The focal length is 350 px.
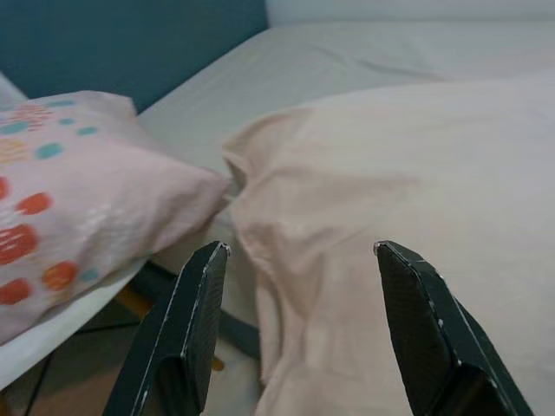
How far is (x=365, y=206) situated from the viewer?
272mm

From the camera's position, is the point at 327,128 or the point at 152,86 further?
the point at 152,86

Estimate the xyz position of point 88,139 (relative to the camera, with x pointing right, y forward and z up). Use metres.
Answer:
(-0.222, 0.418, 0.080)

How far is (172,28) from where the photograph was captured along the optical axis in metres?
0.861

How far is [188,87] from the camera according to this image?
89.2 cm

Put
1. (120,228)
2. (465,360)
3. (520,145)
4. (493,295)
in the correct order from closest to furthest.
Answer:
(465,360), (493,295), (520,145), (120,228)

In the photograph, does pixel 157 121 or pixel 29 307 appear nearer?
pixel 29 307

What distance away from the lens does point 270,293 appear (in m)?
0.403

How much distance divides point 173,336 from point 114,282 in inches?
15.53

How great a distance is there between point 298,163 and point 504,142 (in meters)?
0.163

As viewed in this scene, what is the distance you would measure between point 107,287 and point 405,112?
0.372 meters

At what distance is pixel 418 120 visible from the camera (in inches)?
11.89

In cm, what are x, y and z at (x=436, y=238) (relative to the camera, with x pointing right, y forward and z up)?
(10.5, 23.4, -2.1)

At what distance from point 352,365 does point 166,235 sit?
0.934ft

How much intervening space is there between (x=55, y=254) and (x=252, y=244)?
0.656ft

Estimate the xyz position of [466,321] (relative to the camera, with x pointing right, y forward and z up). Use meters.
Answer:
(0.040, 0.074, -0.024)

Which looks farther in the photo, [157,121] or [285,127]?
[157,121]

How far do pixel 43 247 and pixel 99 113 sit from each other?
0.205 meters

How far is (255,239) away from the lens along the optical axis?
365 mm

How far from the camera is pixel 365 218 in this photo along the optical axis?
0.268m

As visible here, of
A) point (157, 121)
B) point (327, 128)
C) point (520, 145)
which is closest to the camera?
point (520, 145)

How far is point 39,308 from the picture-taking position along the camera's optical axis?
36.8 centimetres

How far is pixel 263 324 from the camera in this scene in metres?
0.410
